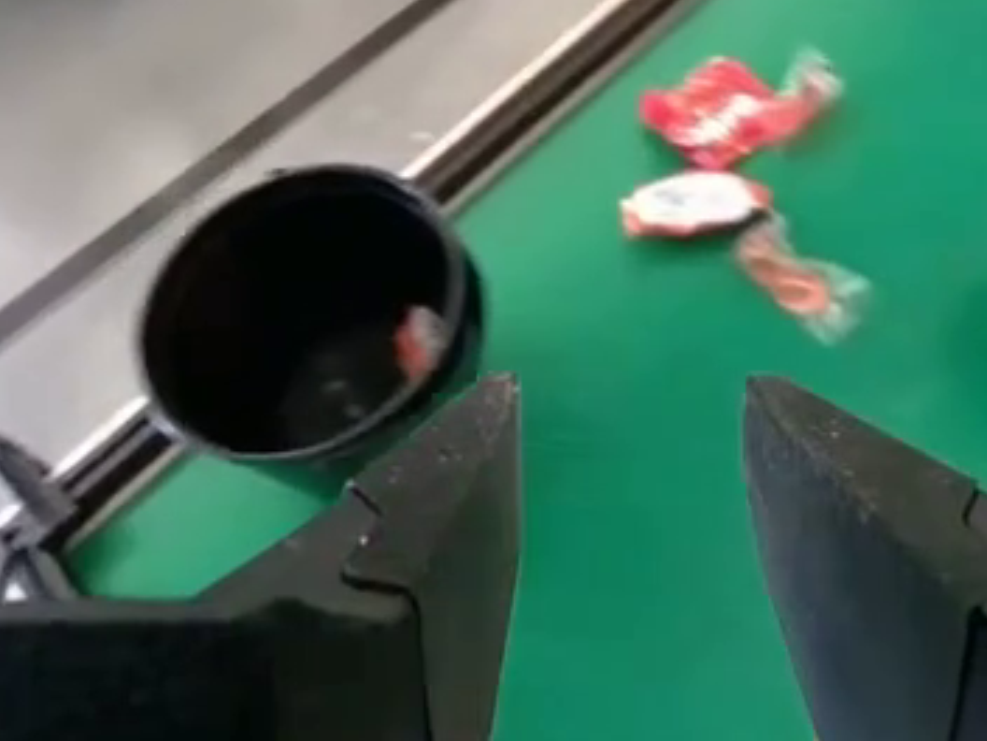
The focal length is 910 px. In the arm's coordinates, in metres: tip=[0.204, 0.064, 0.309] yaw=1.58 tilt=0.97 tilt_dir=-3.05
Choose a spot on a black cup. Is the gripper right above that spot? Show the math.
Black cup: at (312, 312)
Going straight down, the gripper lands: below the image
Gap right in the image ≈ -0.180 m
Gap up in the image ≈ 0.211 m
Image right, in the arm's axes = (cos(yaw), sin(yaw)) = (cos(1.58), sin(1.58)) = (-0.009, 1.000)
Image up, in the arm's axes = (-sin(yaw), cos(yaw)) = (-1.000, -0.009)
Move = gap right × image right + gap up × image up = -0.180 × (-0.009, 1.000) + 0.211 × (-1.000, -0.009) = (-0.209, -0.182) m
New position = tip + move = (0.204, 0.064) + (-0.209, -0.182) = (-0.005, -0.118) m
Distance to move = √((-0.209)² + (-0.182)²) = 0.277 m
Lined up (within 0.02 m)? 0.277 ≥ 0.02, so no
